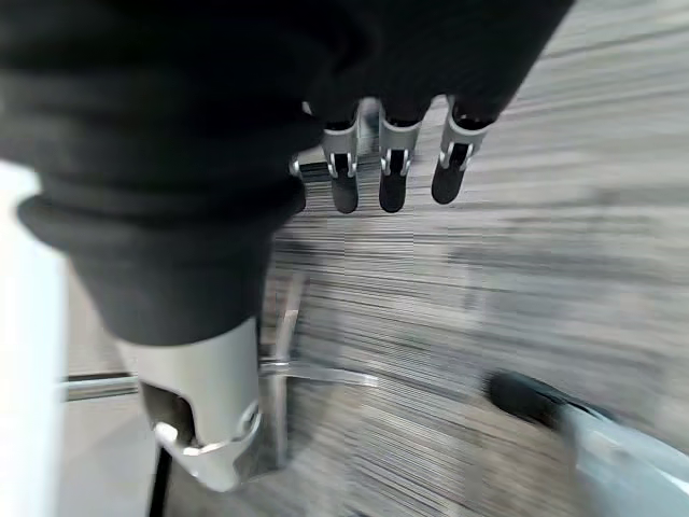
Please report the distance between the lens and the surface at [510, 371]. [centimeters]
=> 53.4 centimeters.
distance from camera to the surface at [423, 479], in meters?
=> 0.584 meters.
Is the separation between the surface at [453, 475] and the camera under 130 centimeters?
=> Yes.
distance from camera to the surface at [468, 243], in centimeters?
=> 59.0 centimeters.
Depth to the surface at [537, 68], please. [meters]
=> 0.565 meters.
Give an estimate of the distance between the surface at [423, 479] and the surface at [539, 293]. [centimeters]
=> 36.7 centimeters.
